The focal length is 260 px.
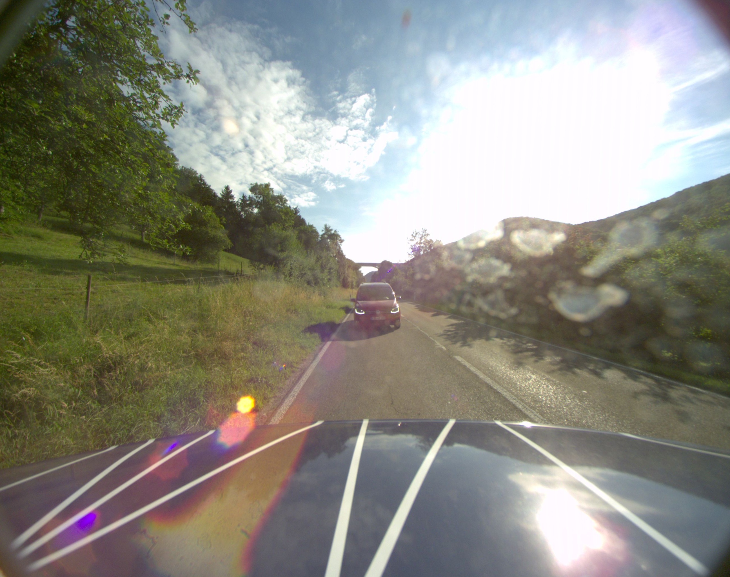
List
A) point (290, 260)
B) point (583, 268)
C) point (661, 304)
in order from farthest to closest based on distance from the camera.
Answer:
point (290, 260)
point (583, 268)
point (661, 304)

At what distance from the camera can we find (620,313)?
7850 millimetres

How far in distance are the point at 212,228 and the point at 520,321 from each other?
644 inches

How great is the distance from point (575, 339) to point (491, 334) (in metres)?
3.33

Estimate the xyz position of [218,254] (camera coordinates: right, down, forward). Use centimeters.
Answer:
(-2156, -531, 3736)

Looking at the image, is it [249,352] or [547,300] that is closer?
[249,352]

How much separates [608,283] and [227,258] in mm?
57730

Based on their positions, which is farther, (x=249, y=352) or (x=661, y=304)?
(x=661, y=304)

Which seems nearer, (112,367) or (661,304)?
(112,367)

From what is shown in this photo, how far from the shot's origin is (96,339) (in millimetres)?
5089

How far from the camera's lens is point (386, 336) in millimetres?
8698

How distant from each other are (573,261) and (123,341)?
48.4ft

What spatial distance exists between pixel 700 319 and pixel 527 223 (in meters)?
9.22

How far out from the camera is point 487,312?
19030 millimetres

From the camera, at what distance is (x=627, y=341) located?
873 cm

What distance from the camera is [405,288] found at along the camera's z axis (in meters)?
57.3

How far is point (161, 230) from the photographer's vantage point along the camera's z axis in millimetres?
4200

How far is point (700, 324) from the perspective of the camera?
253 inches

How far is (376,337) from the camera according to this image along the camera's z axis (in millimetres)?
8604

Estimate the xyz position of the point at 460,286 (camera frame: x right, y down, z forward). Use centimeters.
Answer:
(875, -49, 2378)

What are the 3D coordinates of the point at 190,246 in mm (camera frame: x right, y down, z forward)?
(-23892, -6145, 34830)

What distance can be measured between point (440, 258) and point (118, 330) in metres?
47.8

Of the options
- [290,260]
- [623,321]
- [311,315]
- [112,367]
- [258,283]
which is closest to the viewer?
[112,367]
